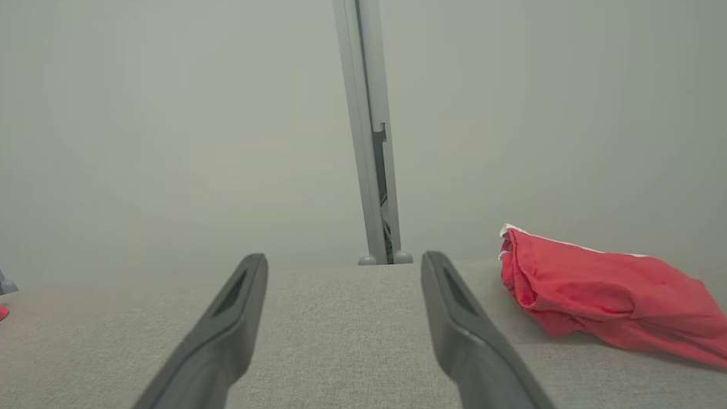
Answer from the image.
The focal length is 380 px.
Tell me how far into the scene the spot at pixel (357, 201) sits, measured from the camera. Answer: 745 mm
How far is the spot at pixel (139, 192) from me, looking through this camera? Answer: 784 mm
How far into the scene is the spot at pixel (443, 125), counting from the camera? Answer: 690 mm
